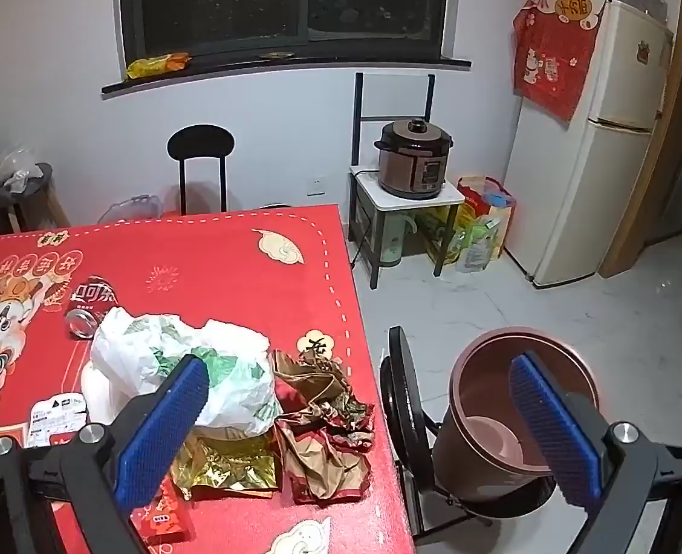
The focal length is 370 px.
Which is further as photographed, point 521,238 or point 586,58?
point 521,238

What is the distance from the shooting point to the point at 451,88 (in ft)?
4.950

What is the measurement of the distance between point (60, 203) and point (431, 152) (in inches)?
64.14

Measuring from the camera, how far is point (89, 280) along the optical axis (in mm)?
528

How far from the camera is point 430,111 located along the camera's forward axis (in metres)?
1.561

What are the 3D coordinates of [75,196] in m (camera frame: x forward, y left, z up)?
(1.342, 1.205, 0.336)

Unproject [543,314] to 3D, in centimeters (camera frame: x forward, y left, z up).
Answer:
(153.1, -93.0, -18.9)

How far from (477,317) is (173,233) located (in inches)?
50.27

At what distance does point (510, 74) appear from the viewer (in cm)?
150.7

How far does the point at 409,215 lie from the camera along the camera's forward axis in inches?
64.83

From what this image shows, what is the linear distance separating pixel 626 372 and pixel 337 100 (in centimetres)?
174.7

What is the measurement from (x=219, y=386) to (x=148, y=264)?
0.434 meters

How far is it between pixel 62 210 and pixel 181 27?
0.964 meters

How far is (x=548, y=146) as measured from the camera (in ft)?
4.513

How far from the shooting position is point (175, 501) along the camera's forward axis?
0.299 metres

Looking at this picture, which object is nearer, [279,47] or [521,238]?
[279,47]

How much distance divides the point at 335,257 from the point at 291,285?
0.339 feet

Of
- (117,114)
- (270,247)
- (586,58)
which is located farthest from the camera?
(117,114)

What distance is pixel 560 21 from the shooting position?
1048 millimetres

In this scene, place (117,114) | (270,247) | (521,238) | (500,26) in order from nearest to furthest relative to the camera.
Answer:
(270,247) < (117,114) < (500,26) < (521,238)

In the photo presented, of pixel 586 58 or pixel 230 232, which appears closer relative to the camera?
pixel 230 232

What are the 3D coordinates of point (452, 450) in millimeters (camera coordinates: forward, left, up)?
(509, -167, -270)

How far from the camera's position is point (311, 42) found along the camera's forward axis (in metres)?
1.357
